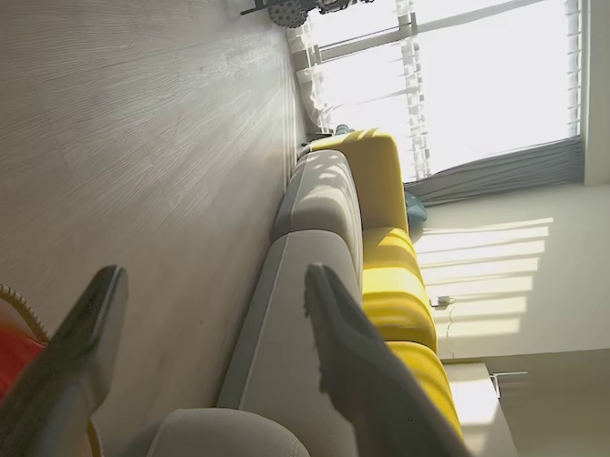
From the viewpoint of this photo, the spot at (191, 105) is 1.34 m away.
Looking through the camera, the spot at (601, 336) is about 2.46 m away.
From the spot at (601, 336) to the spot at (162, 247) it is 2.36 m.
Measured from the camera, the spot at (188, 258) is 1.15 m away.
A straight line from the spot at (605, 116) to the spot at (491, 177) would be 0.96 m long.
